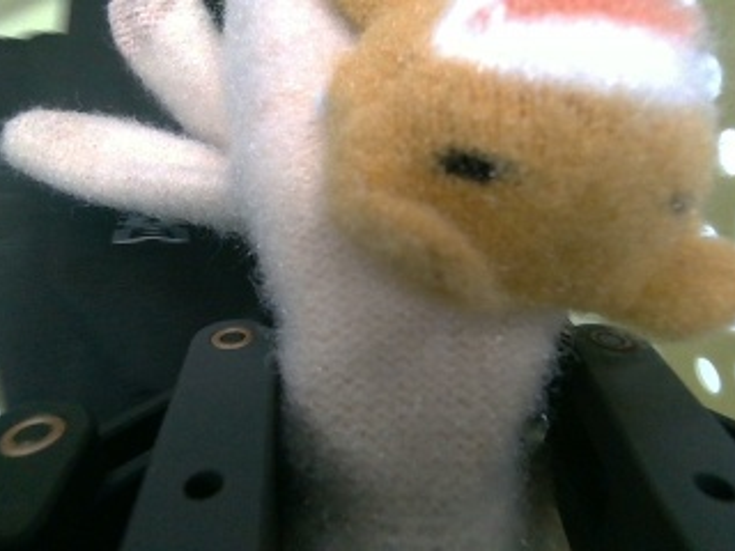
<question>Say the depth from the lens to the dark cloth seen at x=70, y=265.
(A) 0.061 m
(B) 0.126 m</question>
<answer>B</answer>
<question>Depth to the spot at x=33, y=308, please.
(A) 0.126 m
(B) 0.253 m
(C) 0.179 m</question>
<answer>A</answer>
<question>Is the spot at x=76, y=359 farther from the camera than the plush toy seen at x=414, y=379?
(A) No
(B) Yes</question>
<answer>B</answer>
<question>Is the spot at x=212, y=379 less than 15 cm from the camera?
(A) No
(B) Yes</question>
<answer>B</answer>
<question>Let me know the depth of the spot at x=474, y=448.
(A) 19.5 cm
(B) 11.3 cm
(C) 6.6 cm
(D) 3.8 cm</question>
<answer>C</answer>
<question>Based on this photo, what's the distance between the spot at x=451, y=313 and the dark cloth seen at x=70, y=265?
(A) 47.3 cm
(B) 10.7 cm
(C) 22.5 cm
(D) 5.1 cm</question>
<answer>B</answer>
